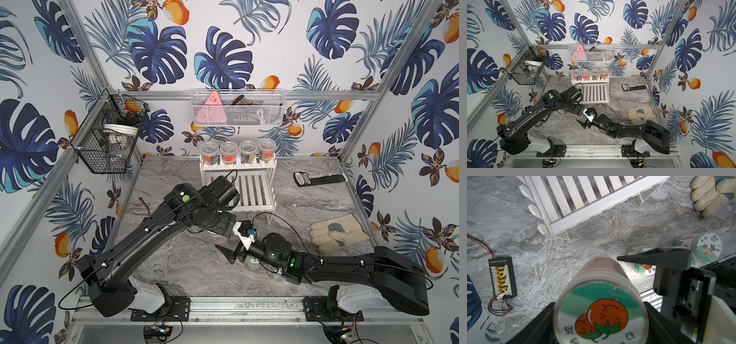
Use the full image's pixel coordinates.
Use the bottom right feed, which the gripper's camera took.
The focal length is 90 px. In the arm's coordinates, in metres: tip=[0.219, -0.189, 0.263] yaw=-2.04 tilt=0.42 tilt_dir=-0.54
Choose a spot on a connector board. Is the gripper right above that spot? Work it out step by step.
Connector board: pixel (503, 276)
Going straight down, the gripper lands at: (599, 308)
Offset right in the picture ≈ -0.328 m
Offset up in the picture ≈ -0.030 m, after correcting for the viewing angle (in raw pixels, the point is above the landing spot)
Picture right, in the arm's axes = (cos(yaw), sin(yaw)) = (cos(-2.04), sin(-2.04)) = (-0.452, -0.892)
Picture up, in the arm's axes = (-sin(yaw), cos(yaw)) = (0.892, -0.452)
Move = offset right × picture right + offset up × picture up = -0.328 × (-0.452, -0.892) + (-0.030) × (0.892, -0.452) = (0.121, 0.306) m
Target = tip + move = (0.219, -0.189) + (0.121, 0.306) = (0.340, 0.117) m
Length of the move = √(0.121² + 0.306²) = 0.329 m
Lined up (within 0.02 m)? 0.329 ≥ 0.02, so no
